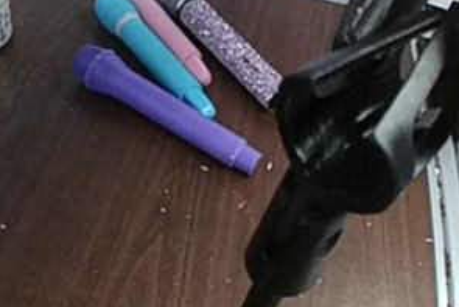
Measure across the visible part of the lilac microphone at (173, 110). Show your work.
Physical size ≈ 22.9 cm
Edge pixels: (76, 56), (260, 158)
Apparent size = √((260 − 76)² + (158 − 56)²) = 210 px
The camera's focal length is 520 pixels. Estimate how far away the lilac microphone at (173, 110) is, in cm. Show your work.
Depth = focal length × physical size ÷ apparent size = 520 × 22.9 ÷ 210 = 56.7 cm
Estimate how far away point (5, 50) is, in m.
0.61
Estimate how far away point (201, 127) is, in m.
0.53
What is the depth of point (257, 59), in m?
0.60
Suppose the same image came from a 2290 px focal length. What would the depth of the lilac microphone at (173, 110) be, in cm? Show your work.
Depth = focal length × physical size ÷ apparent size = 2290 × 22.9 ÷ 210 = 249.7 cm
